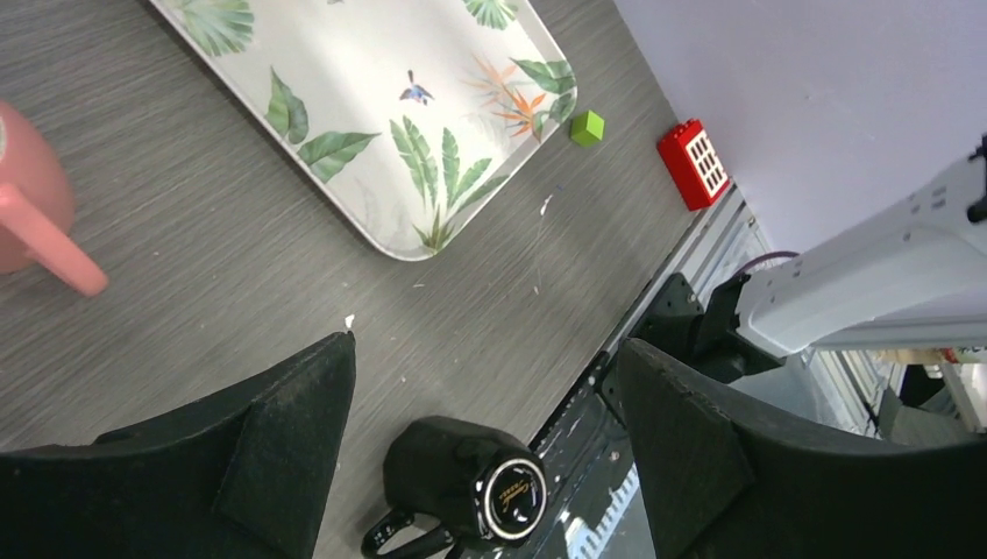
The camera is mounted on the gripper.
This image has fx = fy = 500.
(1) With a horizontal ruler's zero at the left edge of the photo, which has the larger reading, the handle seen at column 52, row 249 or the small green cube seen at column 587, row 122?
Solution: the small green cube
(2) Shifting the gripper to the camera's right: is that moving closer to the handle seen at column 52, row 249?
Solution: no
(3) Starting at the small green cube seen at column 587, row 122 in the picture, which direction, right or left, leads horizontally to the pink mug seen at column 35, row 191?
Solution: left
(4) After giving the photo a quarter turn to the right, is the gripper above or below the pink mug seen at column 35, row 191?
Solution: below
